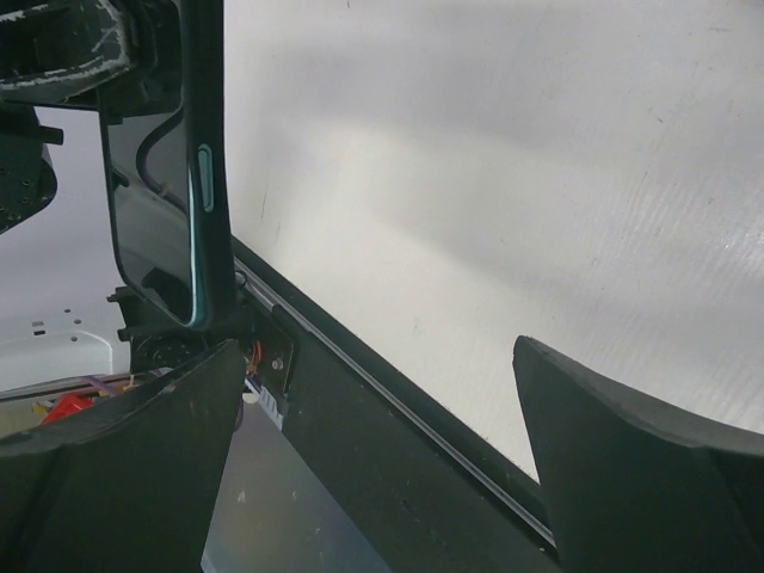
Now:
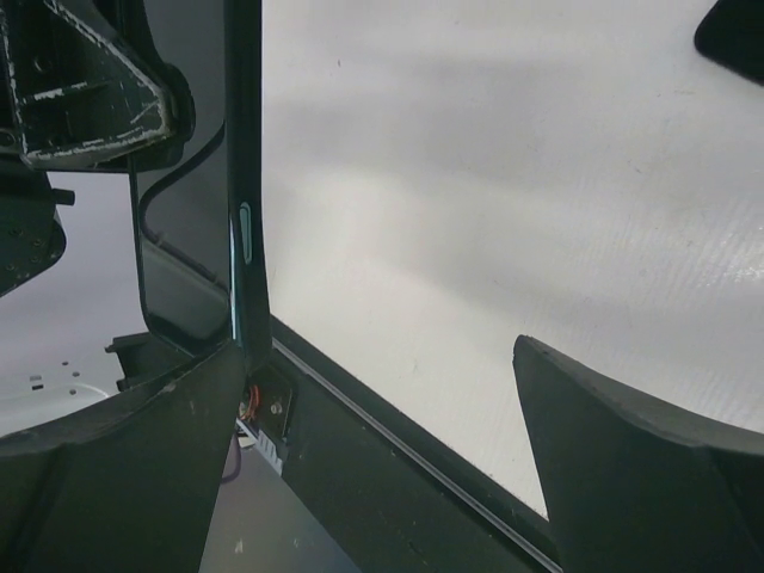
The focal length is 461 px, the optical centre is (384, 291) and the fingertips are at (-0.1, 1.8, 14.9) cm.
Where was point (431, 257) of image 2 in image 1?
[434, 217]
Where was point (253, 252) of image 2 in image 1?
[215, 199]
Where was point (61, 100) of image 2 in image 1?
[24, 24]
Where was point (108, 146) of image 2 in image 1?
[70, 77]
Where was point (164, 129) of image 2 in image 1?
[124, 59]
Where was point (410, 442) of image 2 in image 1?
[407, 402]
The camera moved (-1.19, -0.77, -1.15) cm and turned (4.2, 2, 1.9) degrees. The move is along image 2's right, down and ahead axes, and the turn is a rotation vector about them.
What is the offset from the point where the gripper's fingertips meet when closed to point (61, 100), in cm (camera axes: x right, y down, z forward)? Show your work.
Match in image 1: (24, 24)
Lens distortion: small
With the camera's turn undone = (24, 24) rotated by (-4.2, -2, -1.9) degrees = (4, 73)
Disparity in x = 4 − 61 = -57 px
Pixels from centre = 4 − 384 = -380 px
Depth = (focal length × move right − pixels from centre × move ahead) / disparity = (461 × (-1.19) − (-380) × (-1.15)) / (-57) = (-548.59 − 437) / (-57) = -985.59 / (-57) = 17.3 cm
Right of the camera ≈ -12.3 cm
Down from the camera ≈ -7.3 cm
Offset = (right, down, depth) − fingertips = (-12.3, -7.3, 17.3) − (-0.1, 1.8, 14.9) = (-12.2, -9.1, 2.4) cm
Between the fingers? no
